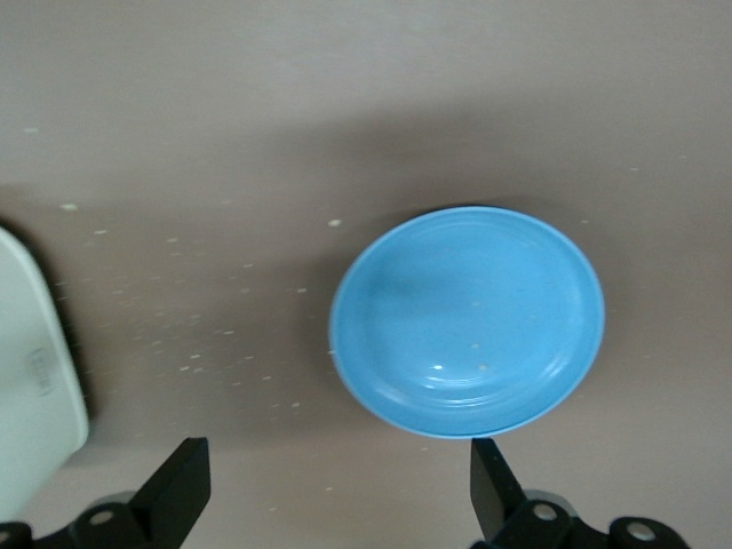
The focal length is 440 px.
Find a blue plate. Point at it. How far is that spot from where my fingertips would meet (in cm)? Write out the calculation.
Where the fingertips would meet: pixel (342, 447), depth ≈ 16.4 cm
Blue plate: pixel (469, 313), depth ≈ 34.8 cm
Ahead = object depth - fingertip depth = 34.8 - 16.4 = 18.4 cm
Right of the fingertips ≈ 8.8 cm
Down from the fingertips ≈ -3.5 cm
Straight-line distance = sqrt(ahead^2 + right^2 + down^2) = sqrt(18.4^2 + 8.8^2 + (-3.5)^2) = 20.7 cm
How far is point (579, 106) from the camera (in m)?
0.288
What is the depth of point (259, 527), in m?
0.470
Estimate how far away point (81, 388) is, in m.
0.398
